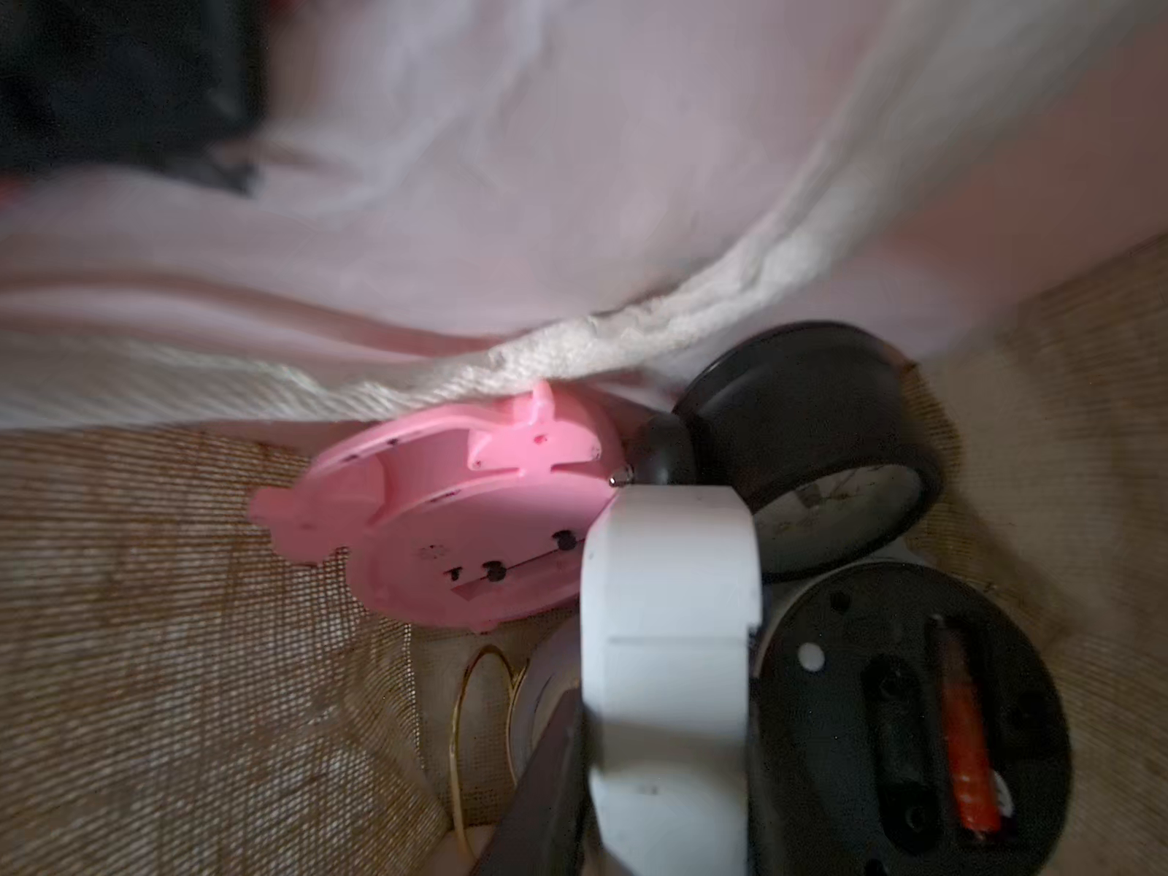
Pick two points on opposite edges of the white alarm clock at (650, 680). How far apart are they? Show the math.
True span ≈ 2.6 cm
Edges: (582, 680), (747, 682)
Span in pixels = √((747 − 582)² + (682 − 680)²) = 165 px
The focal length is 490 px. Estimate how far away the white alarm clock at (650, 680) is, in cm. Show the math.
Depth = focal length × true span / span in pixels = 490 × 2.6 / 165 = 7.7 cm
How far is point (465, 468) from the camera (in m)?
0.133
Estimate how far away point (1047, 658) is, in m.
0.152
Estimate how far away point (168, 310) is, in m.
0.067
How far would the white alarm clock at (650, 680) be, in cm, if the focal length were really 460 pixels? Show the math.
Depth = focal length × true span / span in pixels = 460 × 2.6 / 165 = 7.2 cm
